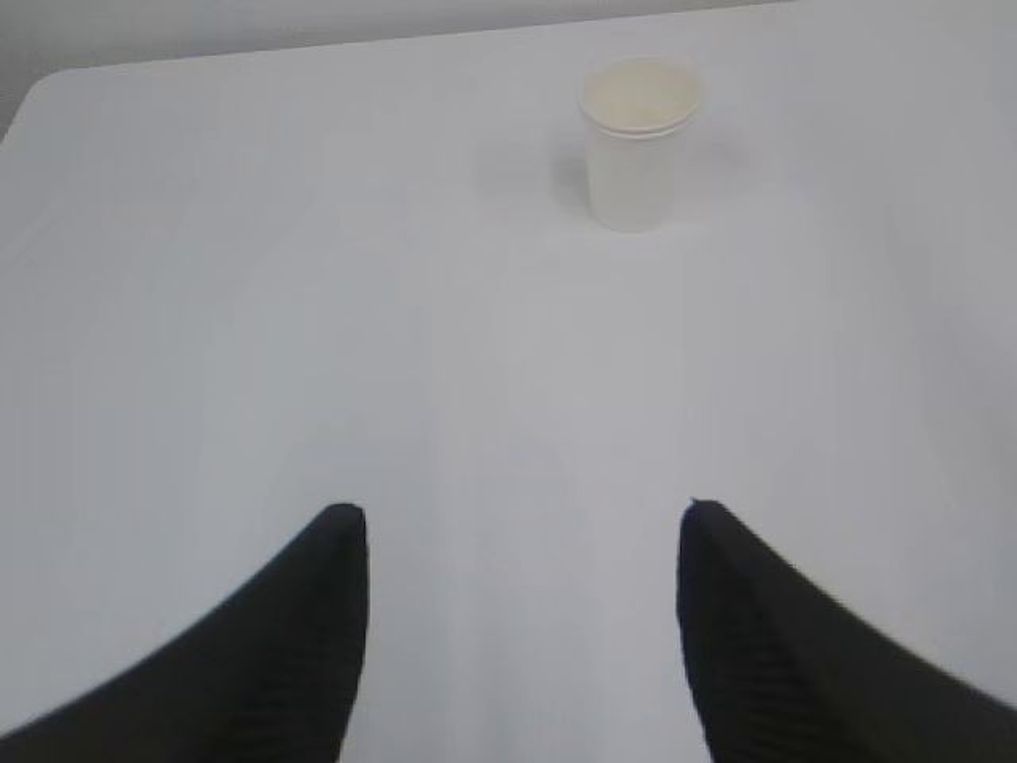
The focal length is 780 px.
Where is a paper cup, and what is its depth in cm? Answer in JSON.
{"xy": [638, 102], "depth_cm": 47.6}
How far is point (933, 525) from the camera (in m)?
0.361
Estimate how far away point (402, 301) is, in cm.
47.2
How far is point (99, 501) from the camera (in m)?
0.396
